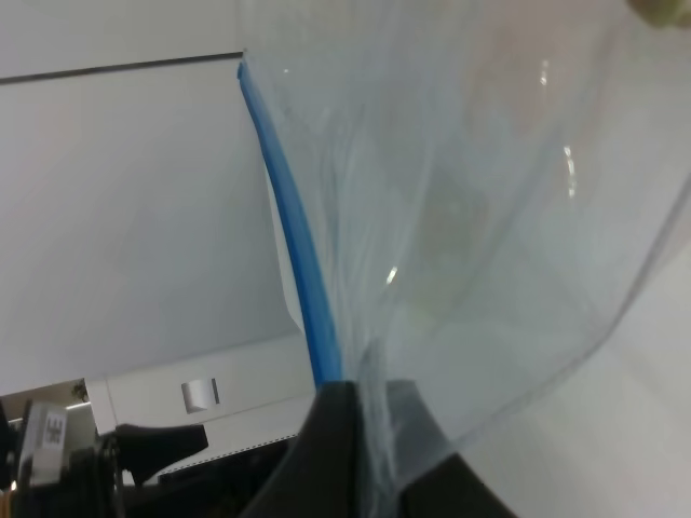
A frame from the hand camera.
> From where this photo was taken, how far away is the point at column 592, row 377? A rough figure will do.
9 in
